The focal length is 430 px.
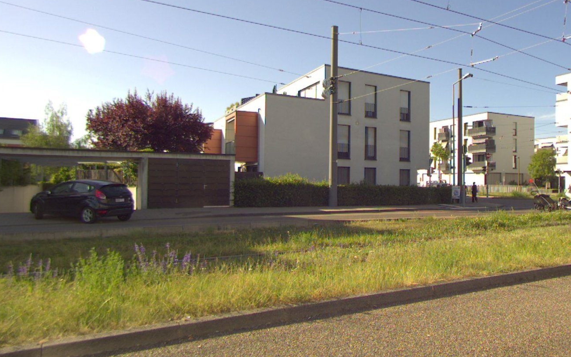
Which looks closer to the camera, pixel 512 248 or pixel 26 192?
pixel 512 248

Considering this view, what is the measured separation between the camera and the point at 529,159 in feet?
208

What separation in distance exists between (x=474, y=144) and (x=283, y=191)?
59.2m

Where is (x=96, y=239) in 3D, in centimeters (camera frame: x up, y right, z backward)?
(-132, -417, -1034)

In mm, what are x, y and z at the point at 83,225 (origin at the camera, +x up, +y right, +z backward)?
(-1291, -5764, -13351)

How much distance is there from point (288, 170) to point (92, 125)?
47.7ft

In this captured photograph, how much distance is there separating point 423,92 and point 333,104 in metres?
11.8

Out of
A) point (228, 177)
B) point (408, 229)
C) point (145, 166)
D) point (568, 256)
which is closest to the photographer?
point (568, 256)

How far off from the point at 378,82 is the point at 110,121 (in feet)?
61.9

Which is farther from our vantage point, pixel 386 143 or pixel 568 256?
pixel 386 143

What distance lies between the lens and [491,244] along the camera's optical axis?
8.21m

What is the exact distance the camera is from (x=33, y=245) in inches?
383

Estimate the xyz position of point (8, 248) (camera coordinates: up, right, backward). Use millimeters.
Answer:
(-1320, -5430, -9384)

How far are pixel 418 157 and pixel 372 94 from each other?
6.06 m

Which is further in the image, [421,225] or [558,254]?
[421,225]

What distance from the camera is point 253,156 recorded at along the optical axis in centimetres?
2817

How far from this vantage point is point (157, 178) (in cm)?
2136

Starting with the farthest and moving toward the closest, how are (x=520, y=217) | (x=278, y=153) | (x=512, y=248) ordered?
1. (x=278, y=153)
2. (x=520, y=217)
3. (x=512, y=248)

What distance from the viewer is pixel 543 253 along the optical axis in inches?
261

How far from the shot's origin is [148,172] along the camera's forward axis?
21189mm

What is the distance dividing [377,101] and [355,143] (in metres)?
3.58

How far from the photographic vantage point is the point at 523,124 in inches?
2932

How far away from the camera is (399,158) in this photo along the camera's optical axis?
31.7 meters
